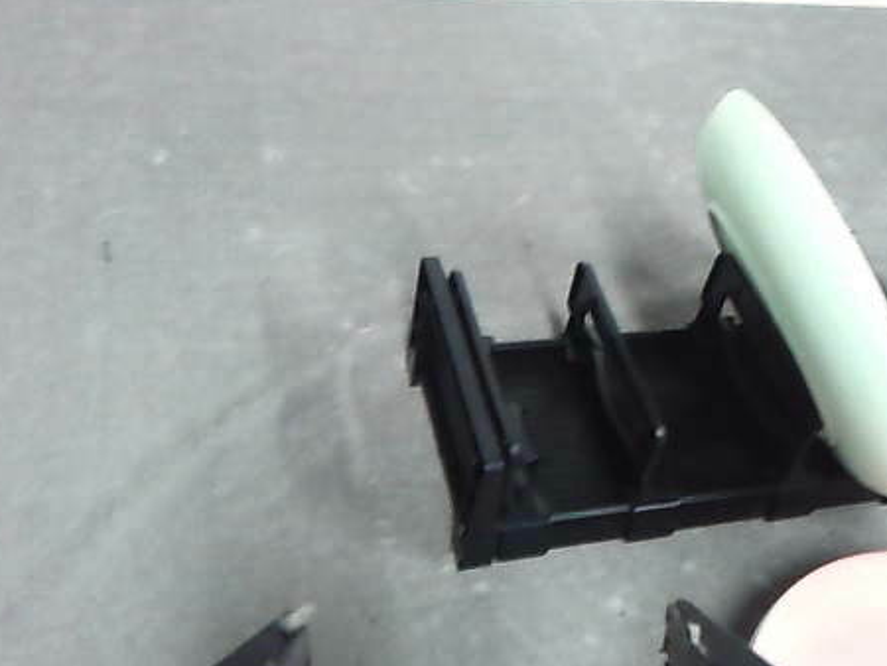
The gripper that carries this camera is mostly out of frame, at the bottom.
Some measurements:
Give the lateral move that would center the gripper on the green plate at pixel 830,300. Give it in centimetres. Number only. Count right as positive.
12.2

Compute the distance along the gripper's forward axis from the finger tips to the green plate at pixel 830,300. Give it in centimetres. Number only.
21.4

